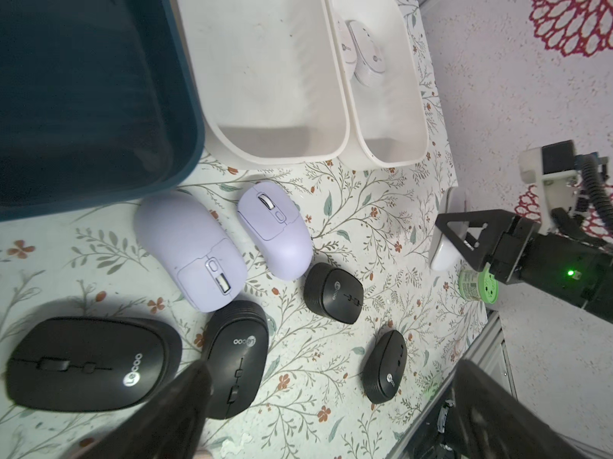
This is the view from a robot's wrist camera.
<question>Where does the white mouse seen at (181, 235) sit, left or right, with respect to the gripper?
1. left 2. right</question>
<answer>1</answer>
<question>The gripper must shift which way to line up with the black mouse seen at (383, 371), left or right?
1. right 2. left</question>
<answer>1</answer>
<question>Suppose you drive the end effector forward by 9 in. Would you still come up short of the white mouse seen at (181, 235)?
1. Yes 2. No</question>
<answer>2</answer>
